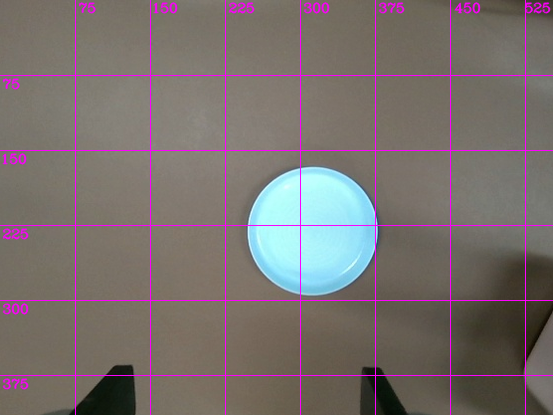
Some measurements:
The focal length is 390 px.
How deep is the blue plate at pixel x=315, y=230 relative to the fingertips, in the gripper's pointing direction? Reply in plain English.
0.408 meters from the fingertips.
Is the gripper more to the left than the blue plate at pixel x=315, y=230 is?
Yes.
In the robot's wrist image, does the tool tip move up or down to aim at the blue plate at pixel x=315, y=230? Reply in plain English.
Needs to go up.
